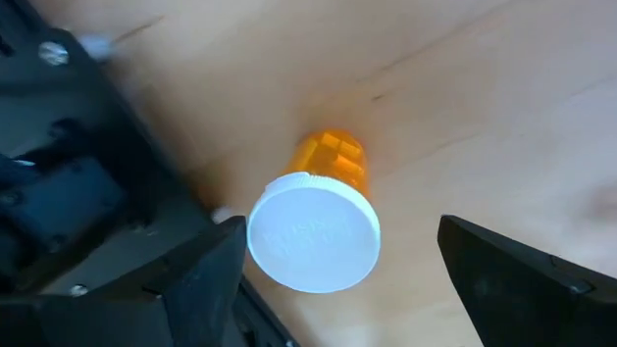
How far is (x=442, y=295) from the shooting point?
19.4 cm

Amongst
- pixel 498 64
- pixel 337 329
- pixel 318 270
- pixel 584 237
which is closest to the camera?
pixel 318 270

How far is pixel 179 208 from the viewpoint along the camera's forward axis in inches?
6.33

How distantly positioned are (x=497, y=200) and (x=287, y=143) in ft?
0.366

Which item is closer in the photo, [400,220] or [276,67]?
[276,67]

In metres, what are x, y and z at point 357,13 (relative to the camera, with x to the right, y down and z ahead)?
(0.021, -0.068, 0.134)

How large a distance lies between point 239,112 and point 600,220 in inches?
7.45

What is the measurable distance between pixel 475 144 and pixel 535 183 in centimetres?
3.7

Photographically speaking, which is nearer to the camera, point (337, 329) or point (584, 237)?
point (584, 237)

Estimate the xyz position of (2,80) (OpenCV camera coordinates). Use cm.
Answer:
(-13.3, -4.0, 13.8)

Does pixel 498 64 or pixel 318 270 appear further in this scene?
pixel 498 64

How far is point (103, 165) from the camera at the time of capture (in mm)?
147

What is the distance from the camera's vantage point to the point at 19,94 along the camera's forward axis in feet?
0.458

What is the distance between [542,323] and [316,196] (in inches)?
2.30

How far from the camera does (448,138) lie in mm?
151

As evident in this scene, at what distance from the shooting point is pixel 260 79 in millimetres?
153

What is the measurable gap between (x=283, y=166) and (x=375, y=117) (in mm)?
54

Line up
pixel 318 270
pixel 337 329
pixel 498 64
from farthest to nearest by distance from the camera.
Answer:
pixel 337 329 > pixel 498 64 > pixel 318 270

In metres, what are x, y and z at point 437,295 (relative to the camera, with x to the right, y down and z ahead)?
(0.080, 0.076, 0.194)

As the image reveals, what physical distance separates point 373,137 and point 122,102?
117 millimetres

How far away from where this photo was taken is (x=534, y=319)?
65 mm

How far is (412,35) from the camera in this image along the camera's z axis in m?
0.134

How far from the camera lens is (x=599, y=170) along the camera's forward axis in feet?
0.477
